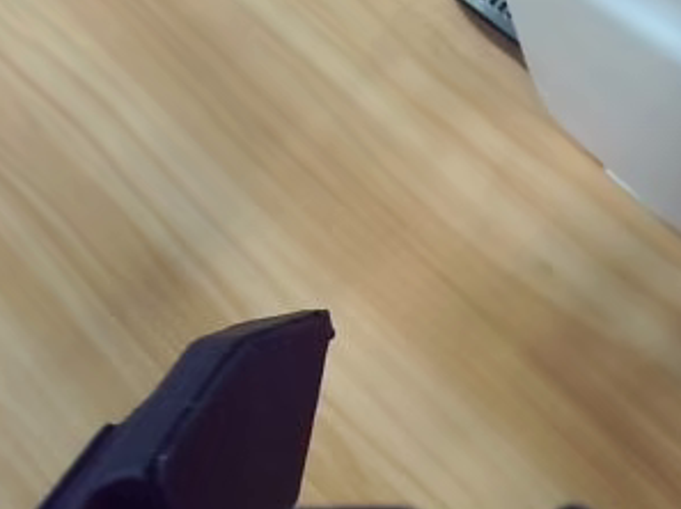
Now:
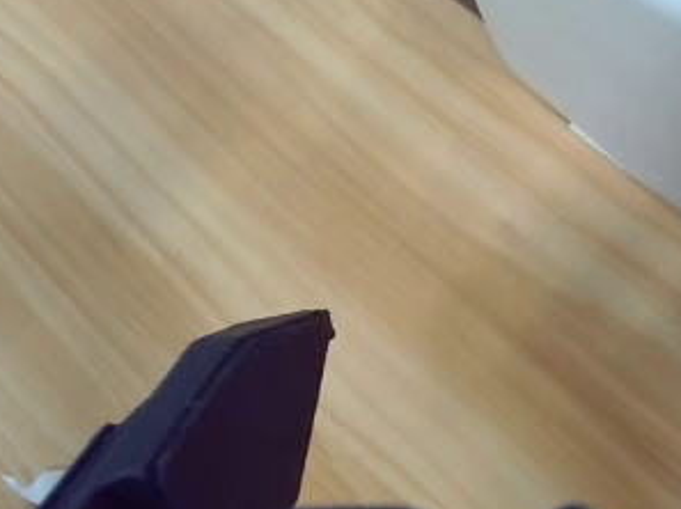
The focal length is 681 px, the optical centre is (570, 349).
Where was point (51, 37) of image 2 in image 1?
[112, 72]
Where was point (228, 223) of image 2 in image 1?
[276, 255]
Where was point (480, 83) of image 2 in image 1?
[522, 129]
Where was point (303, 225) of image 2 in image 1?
[349, 259]
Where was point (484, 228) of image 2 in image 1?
[523, 267]
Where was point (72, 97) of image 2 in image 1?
[131, 130]
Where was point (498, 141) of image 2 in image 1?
[538, 184]
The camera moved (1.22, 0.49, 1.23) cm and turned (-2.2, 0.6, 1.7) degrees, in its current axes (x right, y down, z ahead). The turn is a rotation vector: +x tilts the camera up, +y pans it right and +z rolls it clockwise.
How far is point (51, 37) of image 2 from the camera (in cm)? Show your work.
Same point in image 1: (112, 72)
Lens distortion: too large to triangulate
Depth ≈ 37.4 cm
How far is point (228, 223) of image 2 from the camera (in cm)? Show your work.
Same point in image 1: (276, 255)
Lens distortion: small
Without the rotation = (276, 255) rotated by (2.2, -0.6, -1.7) degrees = (263, 237)
Parallax in x = 263 − 228 = 35 px
Pixels from centre = 263 − 570 = -307 px
Depth = (focal length × move right − pixels from centre × move ahead) / parallax = (681 × 1.22 − (-307) × 1.23) / 35 = (830.82 − (-377.61)) / 35 = 1208.43 / 35 = 34.5 cm
